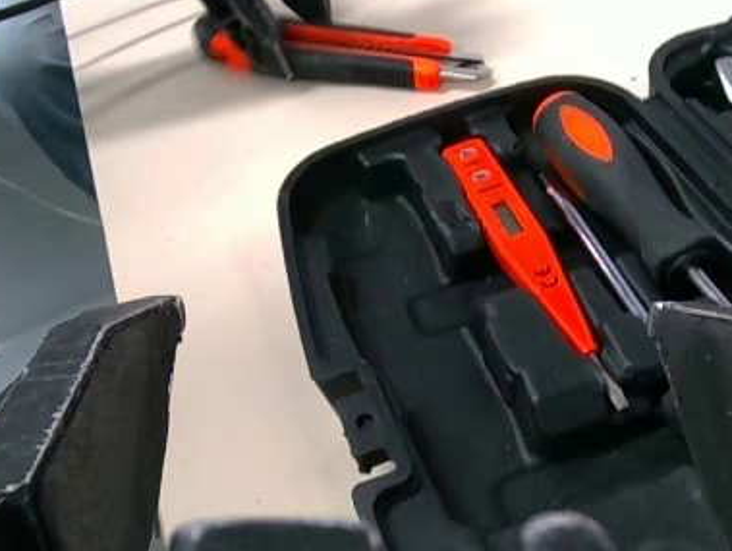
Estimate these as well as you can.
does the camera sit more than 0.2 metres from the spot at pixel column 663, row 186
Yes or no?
yes
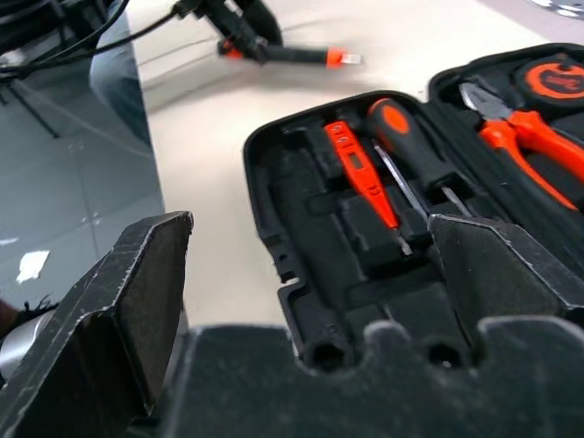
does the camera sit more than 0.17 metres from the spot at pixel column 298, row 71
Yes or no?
yes
